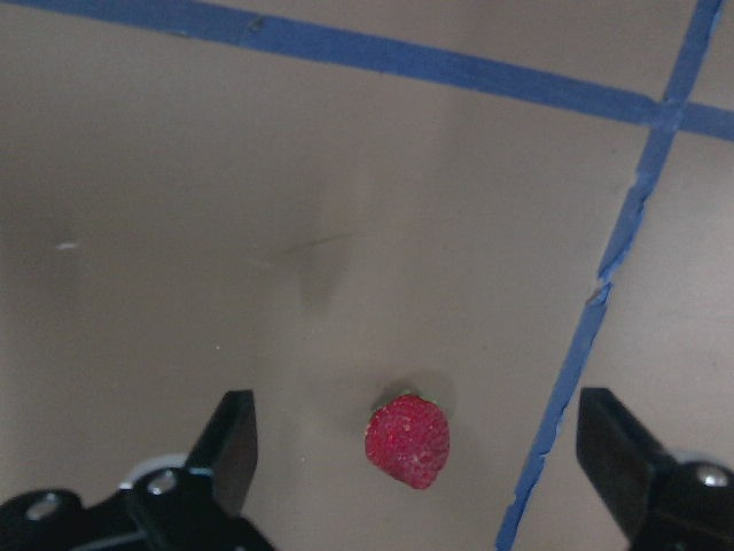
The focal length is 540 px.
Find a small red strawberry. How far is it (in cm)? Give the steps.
Position in the image: (406, 436)
Edge pixels: (371, 418), (446, 457)
Size in pixels = sqrt((446 - 371)^2 + (457 - 418)^2) = 85 px
True size: about 3.1 cm
Distance = focal length * true size / size in pixels = 540 * 3.1 / 85 = 19.7 cm
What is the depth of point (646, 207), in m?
0.195
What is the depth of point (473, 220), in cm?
18.6
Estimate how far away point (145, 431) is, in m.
0.200
